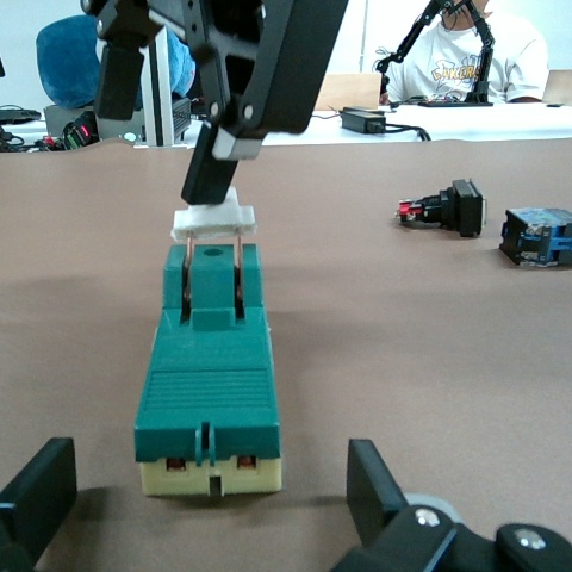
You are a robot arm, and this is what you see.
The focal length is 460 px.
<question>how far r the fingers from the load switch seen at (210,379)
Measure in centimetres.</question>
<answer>3.6 centimetres</answer>
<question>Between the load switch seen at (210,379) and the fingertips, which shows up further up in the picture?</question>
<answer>the load switch seen at (210,379)</answer>
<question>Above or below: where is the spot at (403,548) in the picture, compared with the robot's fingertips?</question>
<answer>below</answer>
